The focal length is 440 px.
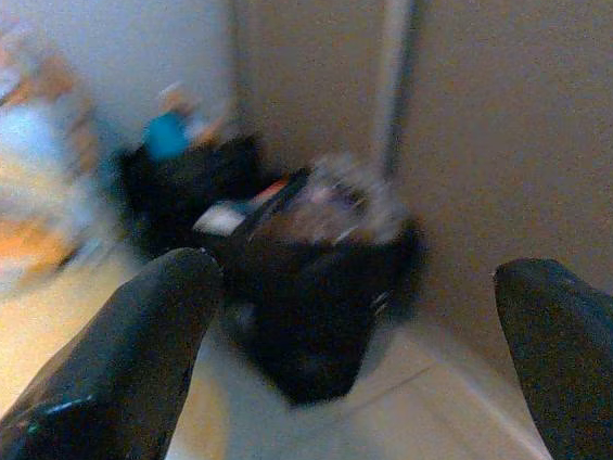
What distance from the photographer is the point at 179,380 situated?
8.0cm

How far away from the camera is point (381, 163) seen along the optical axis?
961 millimetres

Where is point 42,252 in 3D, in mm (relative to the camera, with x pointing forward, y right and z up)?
(316, -187, -16)

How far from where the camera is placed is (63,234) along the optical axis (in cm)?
35.3

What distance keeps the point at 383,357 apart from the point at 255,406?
303mm

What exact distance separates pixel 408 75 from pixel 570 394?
0.870 metres

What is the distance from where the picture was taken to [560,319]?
74 mm

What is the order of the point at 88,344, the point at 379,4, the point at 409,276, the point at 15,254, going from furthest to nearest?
the point at 409,276 → the point at 379,4 → the point at 15,254 → the point at 88,344

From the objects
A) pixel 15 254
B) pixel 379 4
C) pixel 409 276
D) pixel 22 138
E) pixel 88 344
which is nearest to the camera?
pixel 88 344

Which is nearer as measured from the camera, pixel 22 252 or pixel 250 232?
pixel 22 252

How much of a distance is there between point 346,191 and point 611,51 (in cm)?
48.7

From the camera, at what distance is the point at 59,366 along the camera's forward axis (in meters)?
0.062

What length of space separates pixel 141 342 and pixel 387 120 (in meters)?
0.899

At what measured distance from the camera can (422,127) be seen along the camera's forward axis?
87.1 centimetres

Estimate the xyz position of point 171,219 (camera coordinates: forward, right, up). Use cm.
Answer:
(105.1, -31.7, 2.4)

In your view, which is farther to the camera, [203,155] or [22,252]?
[203,155]

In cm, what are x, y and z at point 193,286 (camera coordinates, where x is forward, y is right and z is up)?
(9.0, -2.3, -1.2)

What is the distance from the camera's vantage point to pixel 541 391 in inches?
3.18

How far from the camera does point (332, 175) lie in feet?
2.984

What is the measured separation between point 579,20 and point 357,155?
516mm

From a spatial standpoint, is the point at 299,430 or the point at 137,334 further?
the point at 299,430

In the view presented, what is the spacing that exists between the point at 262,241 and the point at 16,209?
1.670 ft

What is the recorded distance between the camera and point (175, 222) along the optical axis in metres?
1.040
